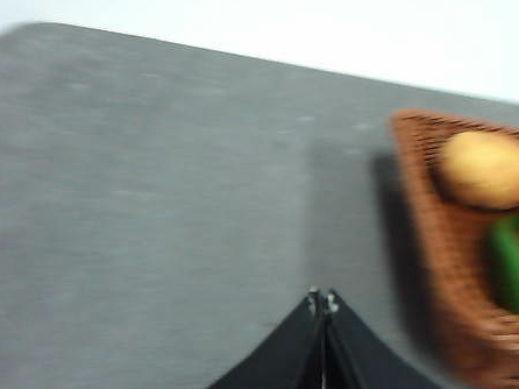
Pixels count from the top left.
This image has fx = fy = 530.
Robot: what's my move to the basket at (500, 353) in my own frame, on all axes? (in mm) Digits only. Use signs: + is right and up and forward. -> (+87, -90, +103)
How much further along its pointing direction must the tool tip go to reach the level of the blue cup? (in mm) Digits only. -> No blue cup visible.
